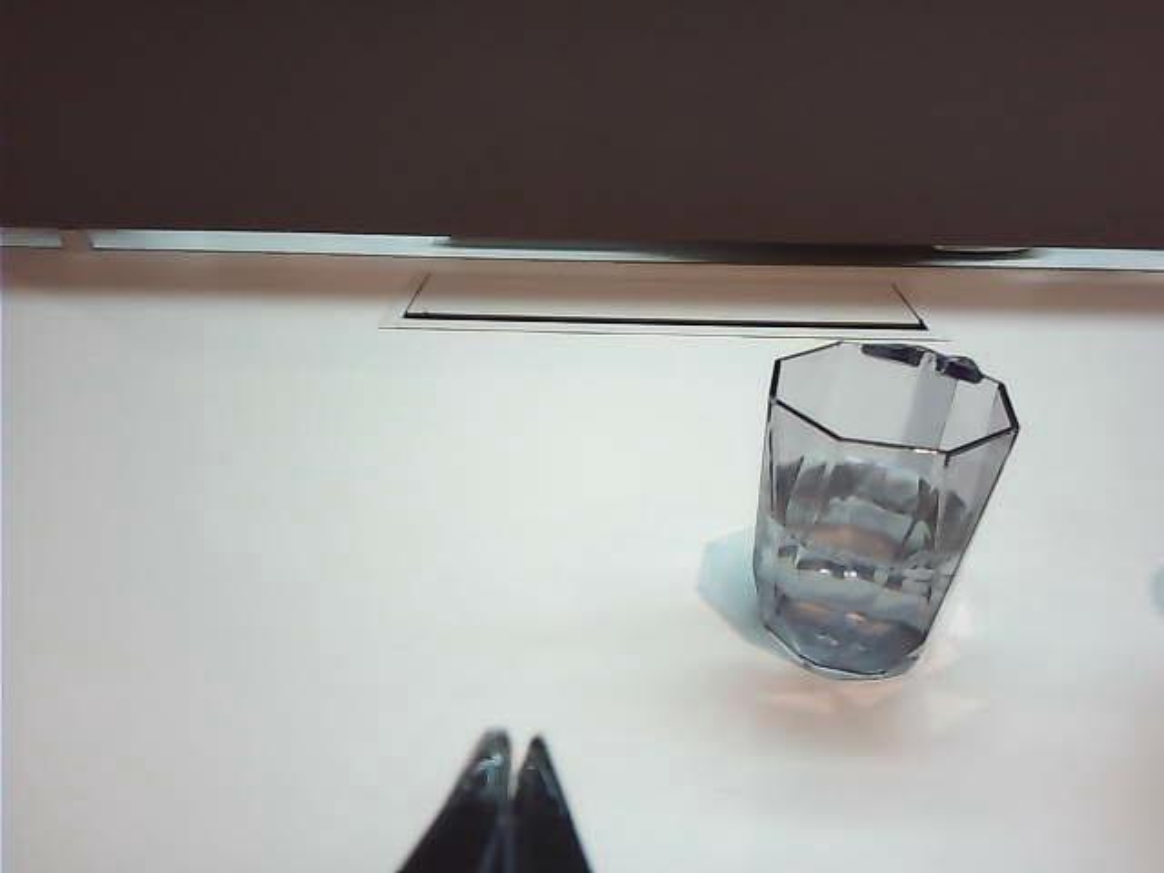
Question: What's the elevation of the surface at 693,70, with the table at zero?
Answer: roughly 154 mm

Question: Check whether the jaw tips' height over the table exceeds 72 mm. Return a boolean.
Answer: true

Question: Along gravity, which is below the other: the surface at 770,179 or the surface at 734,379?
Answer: the surface at 734,379

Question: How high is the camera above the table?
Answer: roughly 234 mm

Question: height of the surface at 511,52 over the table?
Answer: roughly 166 mm

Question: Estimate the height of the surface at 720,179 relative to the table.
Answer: roughly 76 mm

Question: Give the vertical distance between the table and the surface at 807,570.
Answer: roughly 45 mm

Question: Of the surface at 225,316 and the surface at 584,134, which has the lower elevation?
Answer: the surface at 225,316

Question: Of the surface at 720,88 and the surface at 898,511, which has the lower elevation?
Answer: the surface at 898,511

